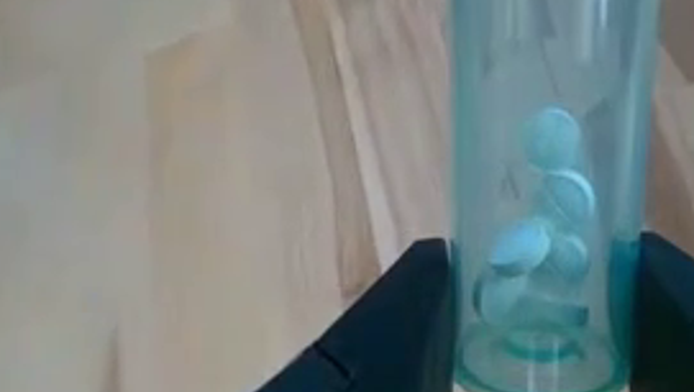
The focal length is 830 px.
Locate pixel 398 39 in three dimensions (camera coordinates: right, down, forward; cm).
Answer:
(2.1, -6.4, 33.4)

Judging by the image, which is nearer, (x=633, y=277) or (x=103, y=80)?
(x=633, y=277)

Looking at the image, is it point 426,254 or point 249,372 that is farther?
point 249,372

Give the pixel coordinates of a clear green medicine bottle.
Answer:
[549,129]

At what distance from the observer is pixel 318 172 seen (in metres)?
0.320

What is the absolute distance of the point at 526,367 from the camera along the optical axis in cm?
9.7

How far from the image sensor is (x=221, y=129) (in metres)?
0.348

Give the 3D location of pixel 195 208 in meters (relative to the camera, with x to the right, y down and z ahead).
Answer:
(-0.057, 0.004, 0.335)

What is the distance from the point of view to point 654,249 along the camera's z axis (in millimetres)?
96

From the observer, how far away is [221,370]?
0.299 meters

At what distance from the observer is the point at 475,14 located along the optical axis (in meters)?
0.095

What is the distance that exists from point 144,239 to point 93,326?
37mm

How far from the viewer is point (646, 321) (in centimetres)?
8.8

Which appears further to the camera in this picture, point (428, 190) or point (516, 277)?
point (428, 190)

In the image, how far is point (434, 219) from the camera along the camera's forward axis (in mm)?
292

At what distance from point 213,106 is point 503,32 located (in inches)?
10.76

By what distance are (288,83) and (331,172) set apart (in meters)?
0.050

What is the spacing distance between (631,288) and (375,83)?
0.239m
